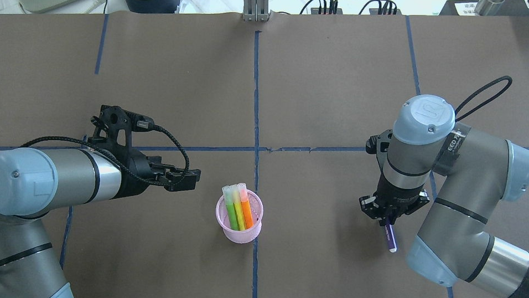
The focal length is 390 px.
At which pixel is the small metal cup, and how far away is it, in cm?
(486, 5), 107.6 cm
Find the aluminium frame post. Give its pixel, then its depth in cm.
(255, 8), 99.4 cm
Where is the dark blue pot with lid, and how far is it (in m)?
(136, 4), 1.111 m
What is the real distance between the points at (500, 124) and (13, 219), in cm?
101.0
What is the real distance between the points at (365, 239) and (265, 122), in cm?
35.5
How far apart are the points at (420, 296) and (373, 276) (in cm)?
10.1
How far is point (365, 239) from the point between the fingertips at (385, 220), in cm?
5.9
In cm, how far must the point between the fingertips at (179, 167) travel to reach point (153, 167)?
9.4
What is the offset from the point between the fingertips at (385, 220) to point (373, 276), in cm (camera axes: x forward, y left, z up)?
-3.2, 3.4, -11.3
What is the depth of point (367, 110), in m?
0.938
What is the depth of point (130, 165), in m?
0.559
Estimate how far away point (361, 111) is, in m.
0.937
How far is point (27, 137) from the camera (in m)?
0.900
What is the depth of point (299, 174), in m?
0.884
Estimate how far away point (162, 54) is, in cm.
99.0
